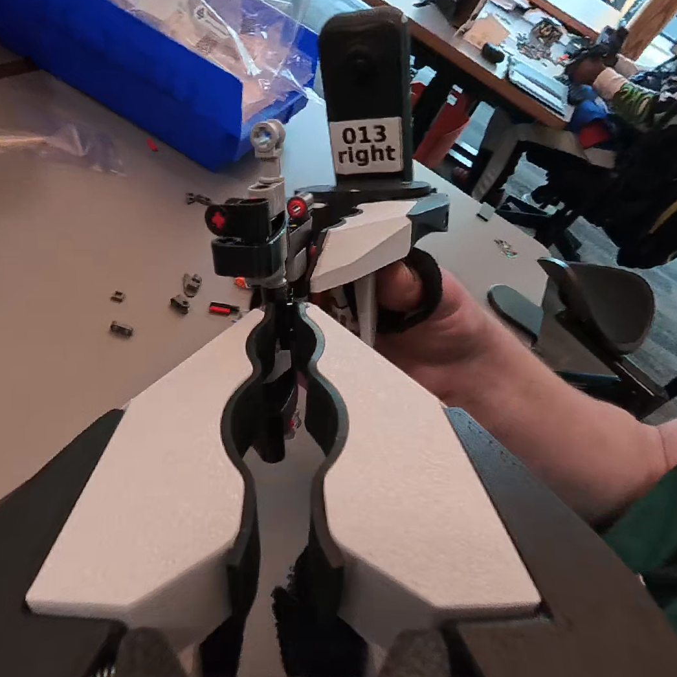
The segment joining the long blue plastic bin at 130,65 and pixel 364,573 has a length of 542mm.
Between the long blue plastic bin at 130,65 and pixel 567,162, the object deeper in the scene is pixel 567,162.
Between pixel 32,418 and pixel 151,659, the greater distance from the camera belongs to pixel 32,418.
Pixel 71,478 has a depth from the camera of 75mm.
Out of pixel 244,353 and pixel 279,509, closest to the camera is pixel 244,353.
